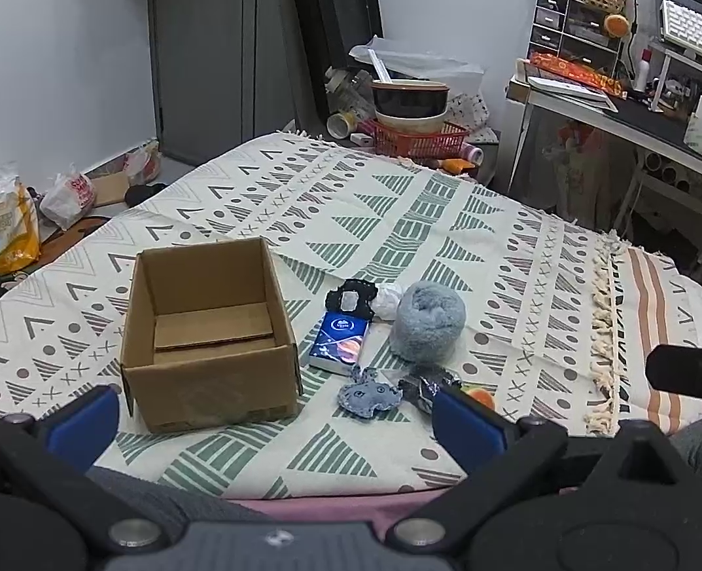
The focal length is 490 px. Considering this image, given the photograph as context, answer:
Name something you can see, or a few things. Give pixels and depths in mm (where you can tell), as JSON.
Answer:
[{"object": "open cardboard box", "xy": [210, 335], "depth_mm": 547}, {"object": "patterned blanket", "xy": [414, 204], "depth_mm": 826}, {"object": "blue tissue pack", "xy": [339, 342], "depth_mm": 529}, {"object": "dark crinkly packet", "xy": [427, 384]}, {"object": "small denim-blue plush", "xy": [368, 397], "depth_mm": 474}]

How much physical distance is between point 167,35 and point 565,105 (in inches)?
58.30

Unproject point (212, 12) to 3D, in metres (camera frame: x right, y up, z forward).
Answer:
(-0.451, 0.948, 1.448)

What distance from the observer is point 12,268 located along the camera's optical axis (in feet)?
3.906

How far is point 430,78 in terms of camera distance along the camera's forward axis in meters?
1.016

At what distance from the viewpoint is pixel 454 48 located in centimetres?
119.6

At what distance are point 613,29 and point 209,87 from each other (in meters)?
1.368

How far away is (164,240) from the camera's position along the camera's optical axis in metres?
0.685

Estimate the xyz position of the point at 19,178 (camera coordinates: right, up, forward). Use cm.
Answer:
(-98.8, 32.5, 120.0)

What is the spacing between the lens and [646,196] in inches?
45.73

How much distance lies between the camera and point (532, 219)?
0.823 metres

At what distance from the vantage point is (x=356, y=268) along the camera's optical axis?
2.222 feet

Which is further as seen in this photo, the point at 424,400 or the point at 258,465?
the point at 424,400

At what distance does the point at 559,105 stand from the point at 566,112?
19mm

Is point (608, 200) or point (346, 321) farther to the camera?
point (608, 200)

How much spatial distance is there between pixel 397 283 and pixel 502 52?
0.897 m

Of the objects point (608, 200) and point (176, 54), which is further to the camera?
point (176, 54)

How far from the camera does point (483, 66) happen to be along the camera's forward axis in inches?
46.77
